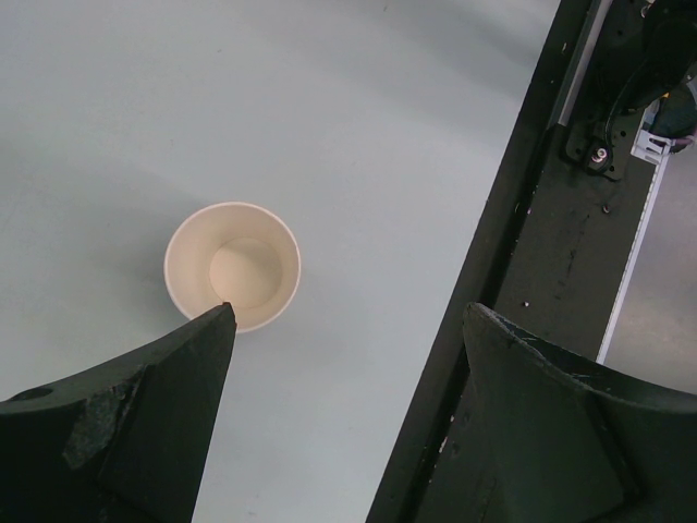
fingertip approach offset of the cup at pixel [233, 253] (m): 0.16
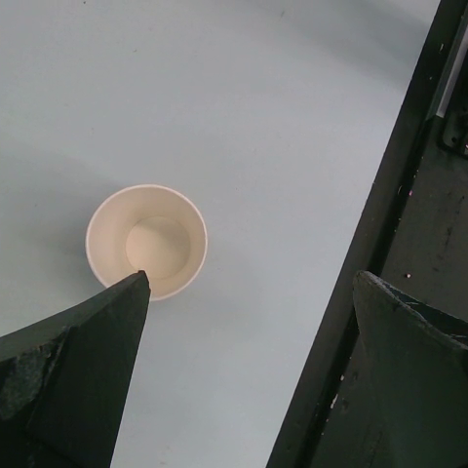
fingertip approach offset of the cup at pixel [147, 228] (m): 0.16
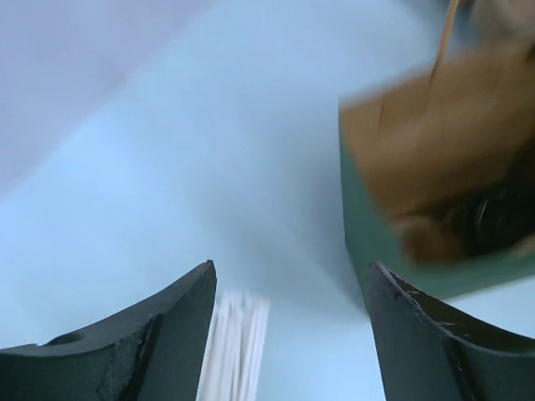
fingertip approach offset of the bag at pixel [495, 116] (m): 0.17
